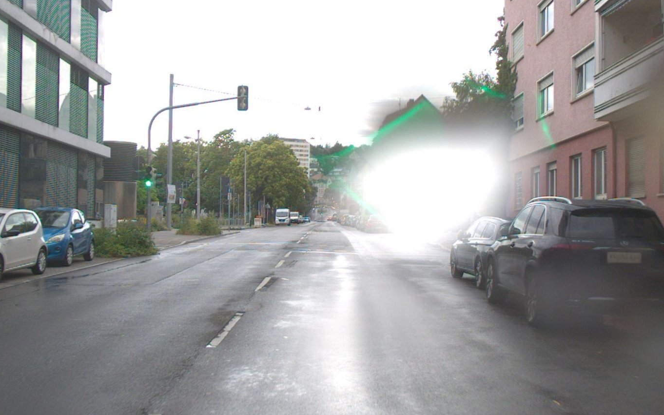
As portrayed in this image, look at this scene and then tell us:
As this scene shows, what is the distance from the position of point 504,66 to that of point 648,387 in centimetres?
2919

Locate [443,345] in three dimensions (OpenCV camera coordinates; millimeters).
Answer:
(1299, 1540, 9151)

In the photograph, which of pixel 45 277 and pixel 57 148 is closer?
pixel 45 277

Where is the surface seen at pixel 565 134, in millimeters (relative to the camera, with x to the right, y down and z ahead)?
(7832, -2323, 26208)

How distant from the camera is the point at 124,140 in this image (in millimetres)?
49996

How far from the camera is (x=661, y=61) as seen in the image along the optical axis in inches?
681

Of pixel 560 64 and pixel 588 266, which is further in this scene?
pixel 560 64

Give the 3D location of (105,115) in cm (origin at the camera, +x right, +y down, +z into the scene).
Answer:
(-1162, -448, 4054)

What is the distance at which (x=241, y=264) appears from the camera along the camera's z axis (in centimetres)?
2215

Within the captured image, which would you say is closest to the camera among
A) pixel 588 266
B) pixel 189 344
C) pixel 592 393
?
pixel 592 393

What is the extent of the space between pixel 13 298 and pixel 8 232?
10.3ft

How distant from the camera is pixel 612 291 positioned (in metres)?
10.1

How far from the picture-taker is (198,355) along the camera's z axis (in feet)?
27.1

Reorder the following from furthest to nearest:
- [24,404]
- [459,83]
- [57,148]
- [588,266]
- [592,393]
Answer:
[459,83] > [57,148] > [588,266] > [592,393] > [24,404]

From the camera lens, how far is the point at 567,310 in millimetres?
11053

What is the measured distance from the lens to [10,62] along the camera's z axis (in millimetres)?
28590

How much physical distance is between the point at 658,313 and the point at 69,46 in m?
29.2

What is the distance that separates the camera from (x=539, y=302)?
1075 cm

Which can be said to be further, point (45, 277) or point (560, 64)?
point (560, 64)

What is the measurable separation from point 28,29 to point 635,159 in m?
22.0

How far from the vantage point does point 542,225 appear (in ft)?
37.6

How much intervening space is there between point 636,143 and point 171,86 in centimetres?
3871

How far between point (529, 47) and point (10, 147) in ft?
65.5
